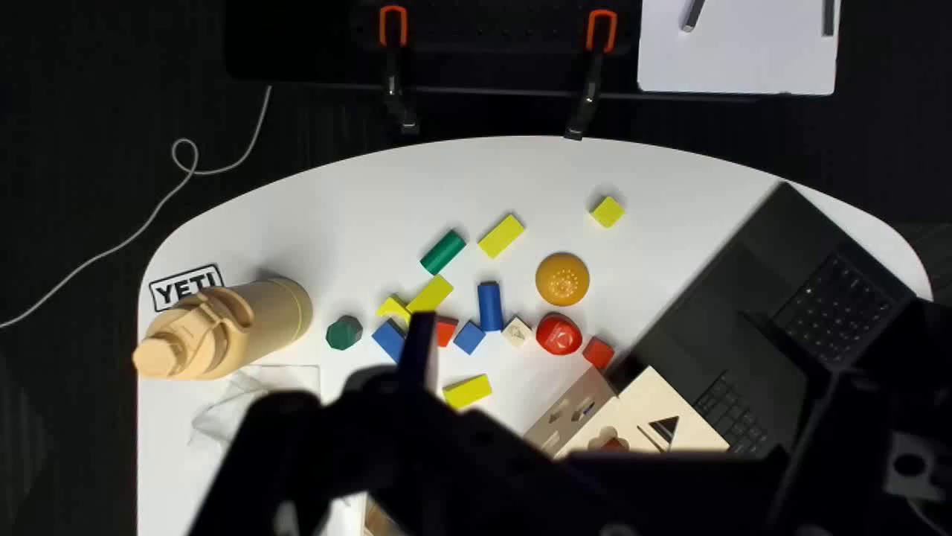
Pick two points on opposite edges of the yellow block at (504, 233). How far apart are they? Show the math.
Actual span: about 5.9 cm
Endpoints: (485, 251), (518, 221)
Apparent span = sqrt((518 - 485)^2 + (251 - 221)^2) = 45 px
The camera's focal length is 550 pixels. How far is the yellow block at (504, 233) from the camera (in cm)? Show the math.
Depth = focal length * actual span / apparent span = 550 * 5.9 / 45 = 72.1 cm
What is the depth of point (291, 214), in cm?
73.9
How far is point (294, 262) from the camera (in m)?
0.741
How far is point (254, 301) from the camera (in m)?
0.622
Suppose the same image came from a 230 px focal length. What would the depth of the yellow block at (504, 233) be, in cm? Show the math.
Depth = focal length * actual span / apparent span = 230 * 5.9 / 45 = 30.2 cm
